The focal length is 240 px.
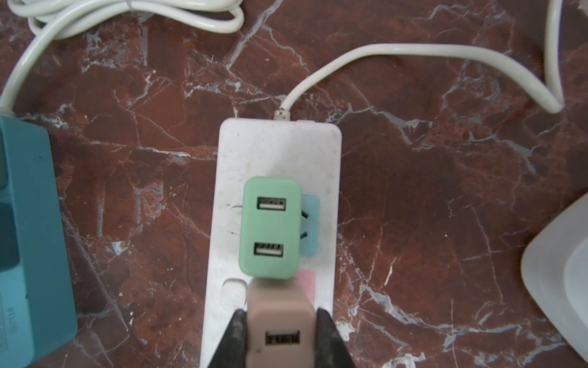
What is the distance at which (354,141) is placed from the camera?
0.18 metres

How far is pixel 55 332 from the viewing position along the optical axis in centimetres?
15.2

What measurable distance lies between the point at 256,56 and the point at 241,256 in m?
0.15

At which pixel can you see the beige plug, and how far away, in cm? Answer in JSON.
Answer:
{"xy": [280, 301], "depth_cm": 8.5}

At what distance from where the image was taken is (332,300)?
0.14m

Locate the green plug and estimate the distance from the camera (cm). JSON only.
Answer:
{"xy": [270, 228], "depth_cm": 10.0}

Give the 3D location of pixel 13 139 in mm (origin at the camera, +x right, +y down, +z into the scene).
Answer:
(-195, -29, 151)

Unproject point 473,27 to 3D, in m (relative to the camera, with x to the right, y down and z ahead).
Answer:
(0.134, -0.110, 0.190)

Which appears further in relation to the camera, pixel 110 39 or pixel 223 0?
pixel 110 39

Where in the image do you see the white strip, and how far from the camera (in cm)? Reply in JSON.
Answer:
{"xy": [278, 148], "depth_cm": 14.8}

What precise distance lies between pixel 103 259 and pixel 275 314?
16.6cm

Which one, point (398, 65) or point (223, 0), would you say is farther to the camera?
point (398, 65)

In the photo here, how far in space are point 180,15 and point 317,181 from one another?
148 millimetres

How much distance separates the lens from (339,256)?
175mm

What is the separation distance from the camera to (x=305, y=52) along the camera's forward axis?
0.611 feet

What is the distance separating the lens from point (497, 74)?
0.19m

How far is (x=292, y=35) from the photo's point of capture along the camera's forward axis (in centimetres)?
18.7

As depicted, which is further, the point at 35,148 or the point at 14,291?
the point at 35,148

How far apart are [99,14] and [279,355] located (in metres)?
0.24

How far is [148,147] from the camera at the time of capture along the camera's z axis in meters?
0.18
